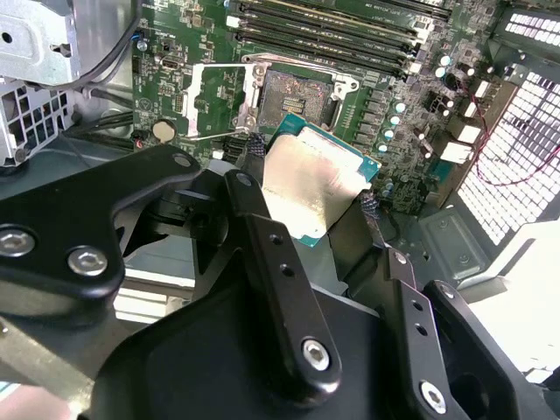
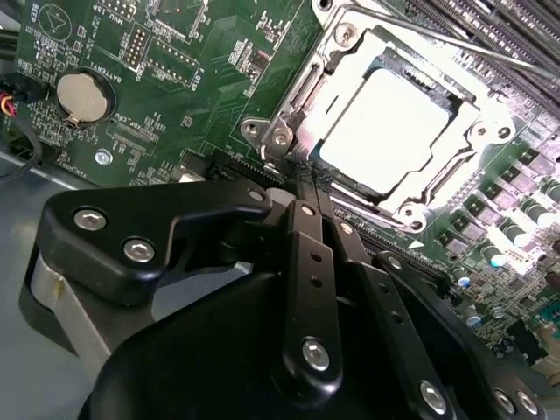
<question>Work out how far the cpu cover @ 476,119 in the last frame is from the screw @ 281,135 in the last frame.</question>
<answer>It's about 0.081 m.</answer>
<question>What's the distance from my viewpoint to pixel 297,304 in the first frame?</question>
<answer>0.072 m.</answer>
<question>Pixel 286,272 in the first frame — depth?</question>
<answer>0.081 m.</answer>
